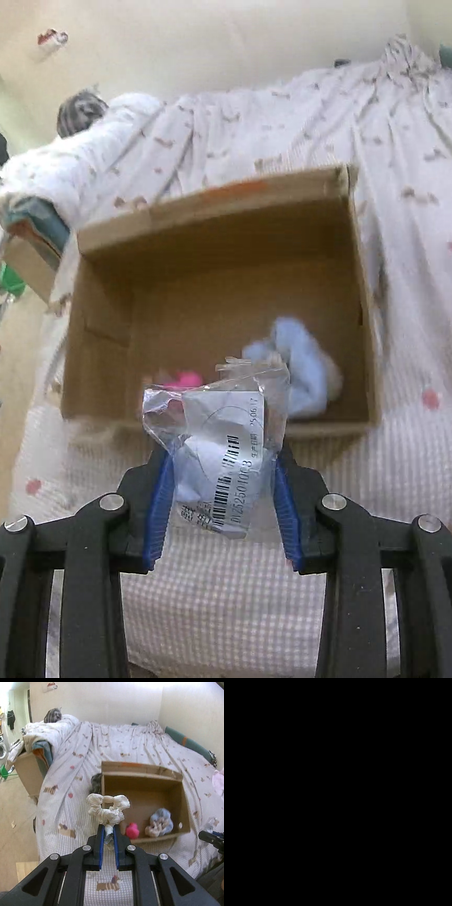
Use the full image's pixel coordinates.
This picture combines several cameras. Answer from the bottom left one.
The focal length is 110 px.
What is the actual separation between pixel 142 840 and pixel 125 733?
3.910 feet

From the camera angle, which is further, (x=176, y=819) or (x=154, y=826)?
(x=176, y=819)

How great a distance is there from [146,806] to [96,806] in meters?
0.30

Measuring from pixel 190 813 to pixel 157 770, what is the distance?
26.6 cm

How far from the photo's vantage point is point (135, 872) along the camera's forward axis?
5.4cm

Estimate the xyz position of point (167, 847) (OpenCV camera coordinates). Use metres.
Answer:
(0.190, 0.180, 0.291)

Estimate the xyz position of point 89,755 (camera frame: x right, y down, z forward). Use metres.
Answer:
(-0.150, -0.262, 0.676)

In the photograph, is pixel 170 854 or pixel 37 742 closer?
pixel 170 854

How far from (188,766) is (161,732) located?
3.030 feet

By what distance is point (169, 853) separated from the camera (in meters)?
0.28

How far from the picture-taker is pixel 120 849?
3.07 inches

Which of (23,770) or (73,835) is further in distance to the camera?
(23,770)

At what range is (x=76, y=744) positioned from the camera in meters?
0.65

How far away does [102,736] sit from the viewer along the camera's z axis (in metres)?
0.91

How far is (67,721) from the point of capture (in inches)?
33.34

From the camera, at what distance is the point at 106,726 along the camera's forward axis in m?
1.09

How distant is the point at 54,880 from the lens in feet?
0.14

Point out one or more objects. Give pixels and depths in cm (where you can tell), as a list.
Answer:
- dark cloth (96, 783): 40.7 cm
- white ruffled scrunchie (107, 808)
- open cardboard box (144, 771)
- pink plush (132, 831): 30.7 cm
